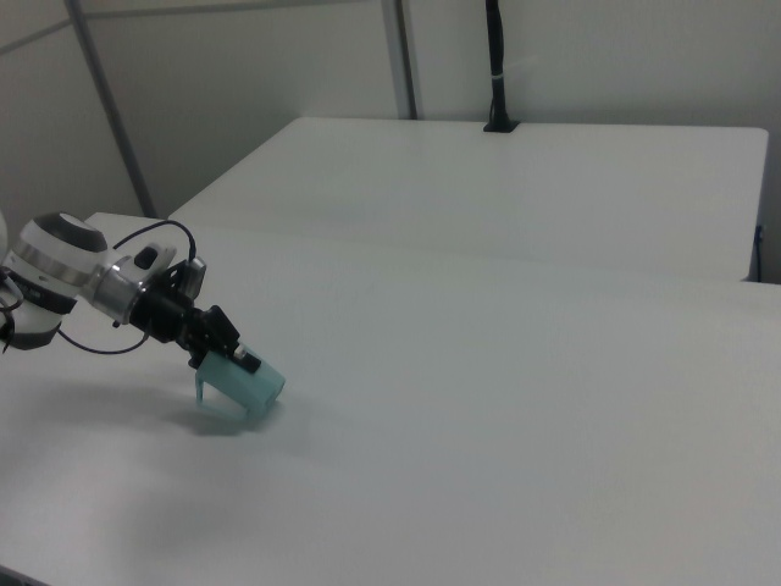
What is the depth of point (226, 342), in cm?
101.5
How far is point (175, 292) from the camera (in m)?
1.036
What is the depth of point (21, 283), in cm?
91.3
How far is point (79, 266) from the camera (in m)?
0.939
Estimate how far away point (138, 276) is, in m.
1.011
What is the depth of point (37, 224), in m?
0.928
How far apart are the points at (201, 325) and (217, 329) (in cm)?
2.8
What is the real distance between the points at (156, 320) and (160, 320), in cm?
0.5
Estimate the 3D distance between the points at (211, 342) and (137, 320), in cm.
10.6
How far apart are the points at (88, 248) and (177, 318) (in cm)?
15.1
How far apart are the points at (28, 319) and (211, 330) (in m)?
0.225
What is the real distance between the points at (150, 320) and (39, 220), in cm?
19.0
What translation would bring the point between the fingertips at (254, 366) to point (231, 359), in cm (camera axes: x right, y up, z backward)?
-3.1, 1.1, 0.9
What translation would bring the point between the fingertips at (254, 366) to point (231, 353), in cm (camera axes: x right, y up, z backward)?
-3.0, 2.0, 1.2
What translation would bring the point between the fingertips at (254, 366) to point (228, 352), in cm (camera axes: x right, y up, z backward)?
-3.3, 2.2, 1.6
